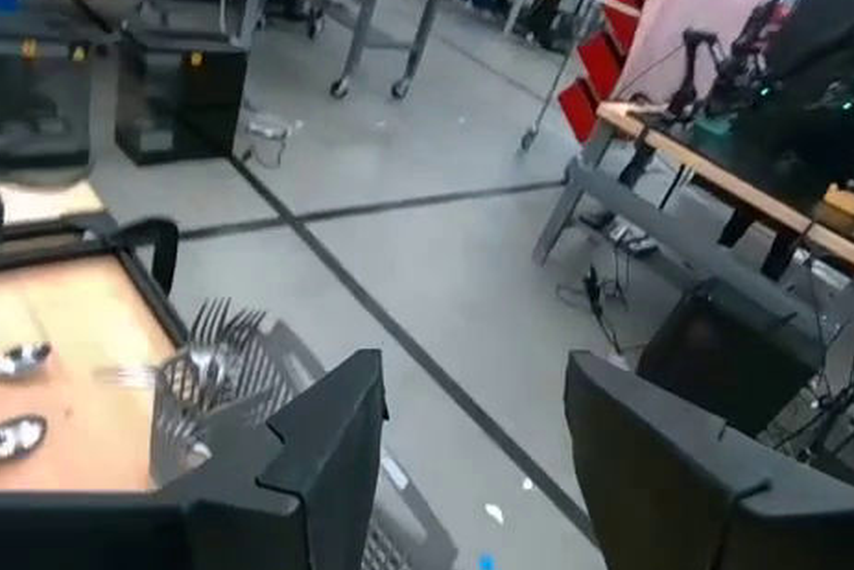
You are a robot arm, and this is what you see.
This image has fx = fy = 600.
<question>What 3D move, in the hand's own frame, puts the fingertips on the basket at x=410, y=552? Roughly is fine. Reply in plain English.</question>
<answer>Getting the fingertips onto the basket at x=410, y=552 requires moving 16mm to the left, 283mm down and 225mm forward.</answer>
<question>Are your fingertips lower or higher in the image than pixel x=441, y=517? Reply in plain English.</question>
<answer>In the image, the fingertips appear higher than pixel x=441, y=517.</answer>
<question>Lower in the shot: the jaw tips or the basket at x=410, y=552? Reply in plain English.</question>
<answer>The basket at x=410, y=552 is lower in the shot.</answer>
